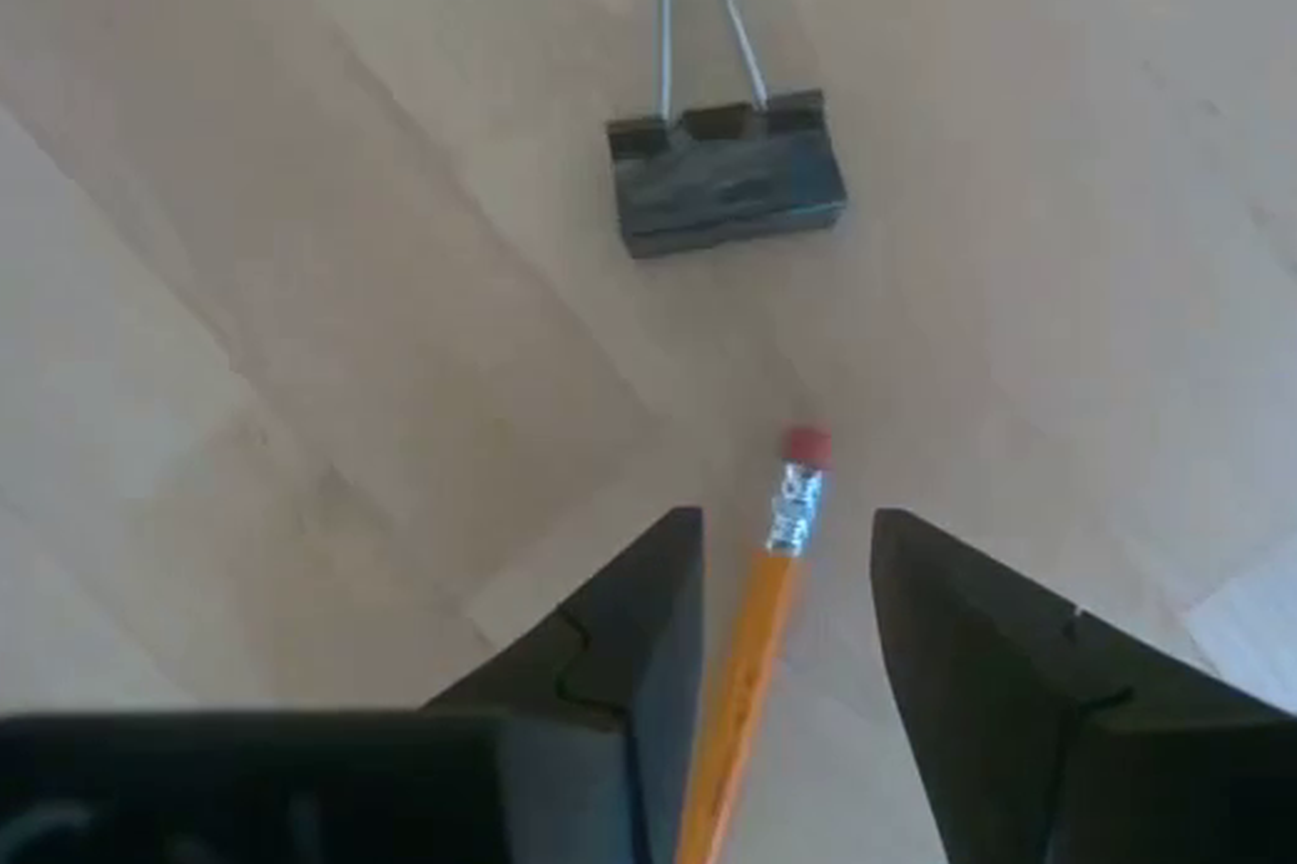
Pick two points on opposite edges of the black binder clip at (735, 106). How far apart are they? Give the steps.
Real size: about 3.4 cm
Endpoints: (606, 128), (819, 92)
Size in pixels = sqrt((819 - 606)^2 + (128 - 92)^2) = 216 px
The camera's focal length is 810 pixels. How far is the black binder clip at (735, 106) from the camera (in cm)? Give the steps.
Depth = focal length * real size / size in pixels = 810 * 3.4 / 216 = 12.8 cm
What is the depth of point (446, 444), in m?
0.137
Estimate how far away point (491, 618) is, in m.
0.141
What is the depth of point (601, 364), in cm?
13.6
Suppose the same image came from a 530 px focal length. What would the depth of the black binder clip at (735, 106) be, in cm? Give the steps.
Depth = focal length * real size / size in pixels = 530 * 3.4 / 216 = 8.3 cm
